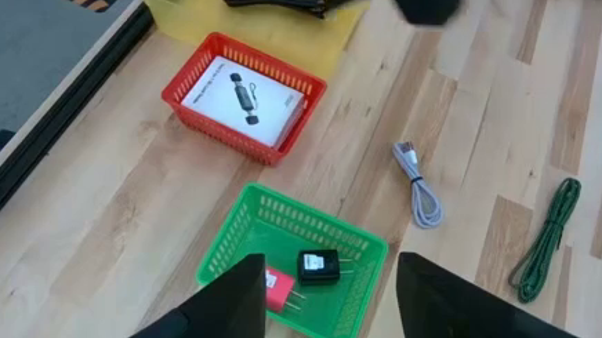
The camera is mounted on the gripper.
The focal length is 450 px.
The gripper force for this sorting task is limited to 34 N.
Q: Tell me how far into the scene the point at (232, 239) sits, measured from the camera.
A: ~0.445 metres.
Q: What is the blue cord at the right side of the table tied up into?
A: The cord at the right side is green rather than blue, and it is tied into a long bundle.
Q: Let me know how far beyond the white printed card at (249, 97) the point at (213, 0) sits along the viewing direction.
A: ~0.118 metres.
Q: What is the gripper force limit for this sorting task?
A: The gripper force limit is 34 N.
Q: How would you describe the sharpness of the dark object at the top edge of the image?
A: Blurry and out of focus.
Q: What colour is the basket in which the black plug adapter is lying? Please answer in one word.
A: Green
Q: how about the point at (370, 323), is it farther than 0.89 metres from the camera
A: No.
